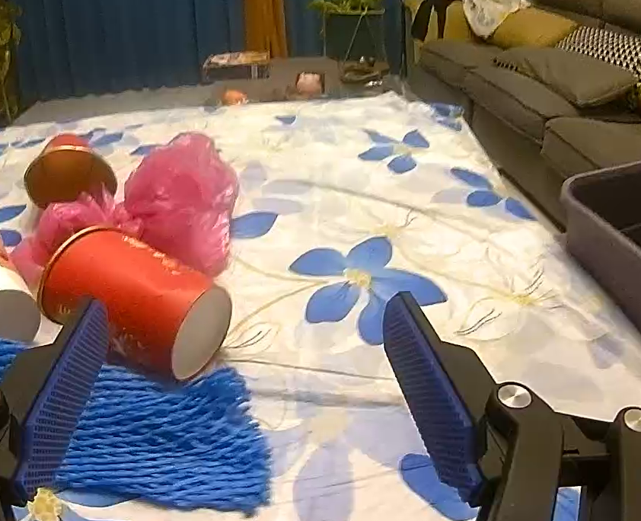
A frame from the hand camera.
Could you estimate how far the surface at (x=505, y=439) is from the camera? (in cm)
7.7 cm

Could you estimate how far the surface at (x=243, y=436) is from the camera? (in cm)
19.6 cm

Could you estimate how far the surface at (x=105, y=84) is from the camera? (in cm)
284.2 cm

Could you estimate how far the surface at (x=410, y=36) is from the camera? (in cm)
251.2 cm

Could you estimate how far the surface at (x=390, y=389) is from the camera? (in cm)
23.0 cm

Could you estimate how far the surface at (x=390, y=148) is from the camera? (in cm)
47.6 cm

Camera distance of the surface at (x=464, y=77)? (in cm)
192.8 cm

